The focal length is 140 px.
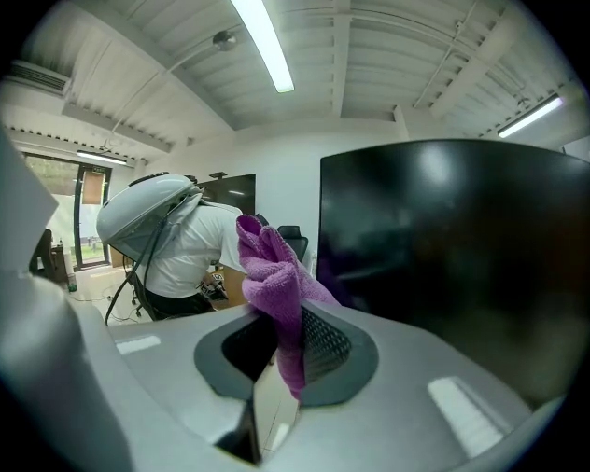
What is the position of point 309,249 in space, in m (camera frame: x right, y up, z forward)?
(0.182, -0.171, 1.750)

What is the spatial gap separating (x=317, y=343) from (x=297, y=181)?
5.939 feet

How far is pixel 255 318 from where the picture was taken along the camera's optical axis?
75 millimetres

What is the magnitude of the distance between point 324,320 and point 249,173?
2.099 m

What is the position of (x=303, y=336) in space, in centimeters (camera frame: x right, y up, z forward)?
(0.6, -7.1, 8.7)

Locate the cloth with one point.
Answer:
(271, 268)

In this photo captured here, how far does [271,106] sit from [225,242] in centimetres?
210.1

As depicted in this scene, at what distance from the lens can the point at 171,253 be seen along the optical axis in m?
0.405

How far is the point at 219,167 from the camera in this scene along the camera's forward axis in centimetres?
191.6

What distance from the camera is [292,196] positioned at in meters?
1.741

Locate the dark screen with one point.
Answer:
[462,247]

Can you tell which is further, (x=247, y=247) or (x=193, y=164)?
(x=193, y=164)

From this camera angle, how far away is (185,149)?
6.716ft

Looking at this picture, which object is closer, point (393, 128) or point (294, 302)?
point (294, 302)

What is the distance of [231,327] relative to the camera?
67mm

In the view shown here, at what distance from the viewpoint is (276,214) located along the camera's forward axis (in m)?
1.798

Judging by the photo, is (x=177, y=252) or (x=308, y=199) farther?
(x=308, y=199)

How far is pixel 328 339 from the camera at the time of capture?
0.069 metres

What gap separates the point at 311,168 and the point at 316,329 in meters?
1.848
